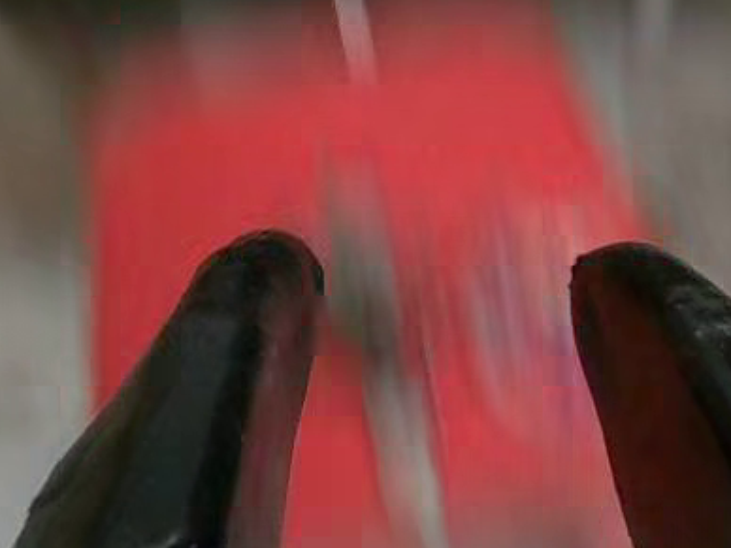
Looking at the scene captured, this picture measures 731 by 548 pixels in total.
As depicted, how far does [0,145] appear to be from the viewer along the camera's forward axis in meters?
0.858

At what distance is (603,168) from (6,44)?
71.1cm

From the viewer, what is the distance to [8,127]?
0.827 meters

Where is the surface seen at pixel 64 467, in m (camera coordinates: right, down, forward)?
(-0.024, 0.015, 0.064)

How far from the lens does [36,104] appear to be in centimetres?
85.9

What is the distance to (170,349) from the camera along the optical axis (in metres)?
0.069

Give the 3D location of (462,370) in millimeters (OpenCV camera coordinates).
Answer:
(40, 39, 313)

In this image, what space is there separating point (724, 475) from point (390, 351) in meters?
0.258

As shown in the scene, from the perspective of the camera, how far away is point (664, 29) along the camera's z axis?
90.7cm

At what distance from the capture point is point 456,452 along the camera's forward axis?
0.303 metres

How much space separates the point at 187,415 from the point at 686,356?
0.044 meters

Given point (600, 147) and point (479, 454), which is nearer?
point (479, 454)

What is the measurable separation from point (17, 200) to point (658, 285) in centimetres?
95.9

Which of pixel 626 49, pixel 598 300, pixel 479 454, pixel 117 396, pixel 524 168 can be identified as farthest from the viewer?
pixel 626 49

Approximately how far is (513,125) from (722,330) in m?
0.308

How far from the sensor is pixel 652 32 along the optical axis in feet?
2.981

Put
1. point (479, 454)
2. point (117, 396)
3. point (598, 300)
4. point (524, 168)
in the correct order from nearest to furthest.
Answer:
point (117, 396) < point (598, 300) < point (479, 454) < point (524, 168)

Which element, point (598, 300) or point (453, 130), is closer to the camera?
point (598, 300)

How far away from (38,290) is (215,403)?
0.882 m

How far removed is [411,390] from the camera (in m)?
0.313

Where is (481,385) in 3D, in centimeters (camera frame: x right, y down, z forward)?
(4.7, 4.5, 31.0)

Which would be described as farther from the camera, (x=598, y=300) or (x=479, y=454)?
(x=479, y=454)

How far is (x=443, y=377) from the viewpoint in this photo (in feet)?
1.027
